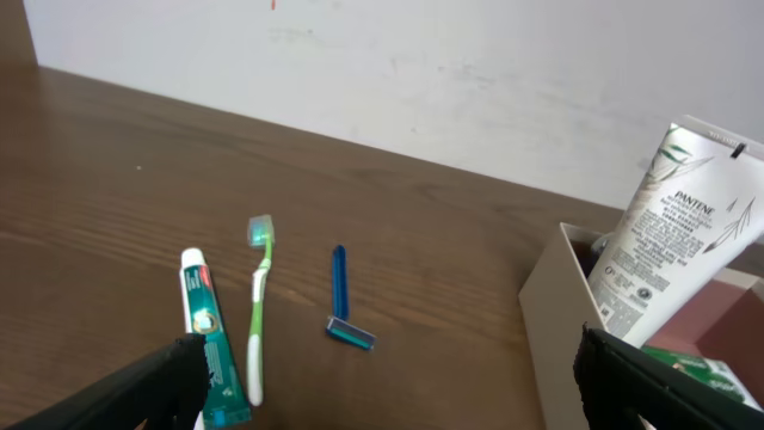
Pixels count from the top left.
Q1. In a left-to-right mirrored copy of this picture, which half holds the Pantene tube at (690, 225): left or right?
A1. left

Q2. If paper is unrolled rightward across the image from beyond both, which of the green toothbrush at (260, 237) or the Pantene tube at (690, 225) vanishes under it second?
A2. the Pantene tube

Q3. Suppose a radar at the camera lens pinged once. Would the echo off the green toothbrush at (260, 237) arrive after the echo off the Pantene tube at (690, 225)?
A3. yes

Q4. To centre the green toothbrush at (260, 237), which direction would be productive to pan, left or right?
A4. left

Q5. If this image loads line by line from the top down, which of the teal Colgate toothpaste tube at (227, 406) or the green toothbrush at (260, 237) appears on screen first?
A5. the green toothbrush

